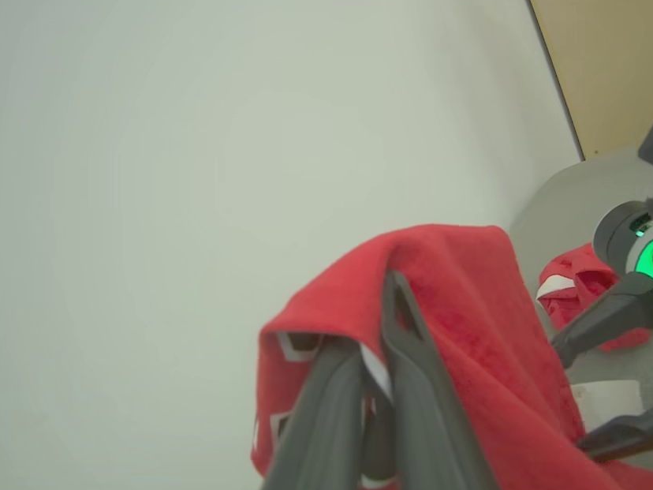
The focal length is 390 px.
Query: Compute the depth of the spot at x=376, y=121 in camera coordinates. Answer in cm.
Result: 68.4 centimetres.
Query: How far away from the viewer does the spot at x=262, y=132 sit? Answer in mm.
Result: 536 millimetres.
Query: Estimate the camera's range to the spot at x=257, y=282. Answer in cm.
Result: 52.2 centimetres.
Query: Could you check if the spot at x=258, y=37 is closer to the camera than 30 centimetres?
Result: Nope.
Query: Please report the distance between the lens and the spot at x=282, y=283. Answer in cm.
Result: 54.0 centimetres.
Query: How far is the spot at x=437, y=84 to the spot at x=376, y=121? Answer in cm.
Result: 22.8 centimetres.
